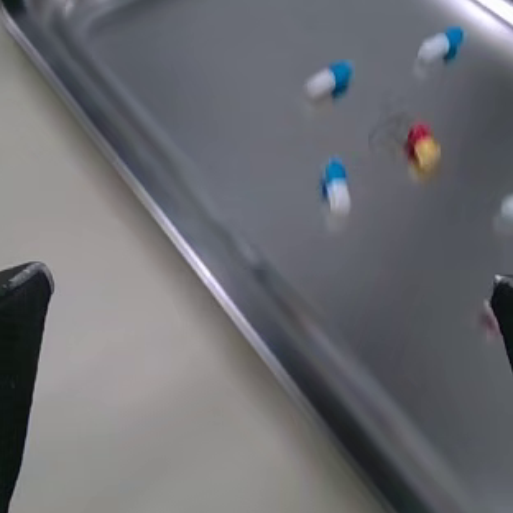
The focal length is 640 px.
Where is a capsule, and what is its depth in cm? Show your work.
Location: (331, 83)
Edge pixels: (307, 96), (353, 71)
Size in pixels = sqrt((353 - 307)**2 + (96 - 71)**2) = 52 px
Physical size ~ 2.0 cm
Distance = focal length * physical size / size in pixels = 640 * 2.0 / 52 = 24.6 cm
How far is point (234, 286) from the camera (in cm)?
17.4
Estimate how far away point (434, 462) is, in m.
0.17
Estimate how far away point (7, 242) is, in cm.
21.1
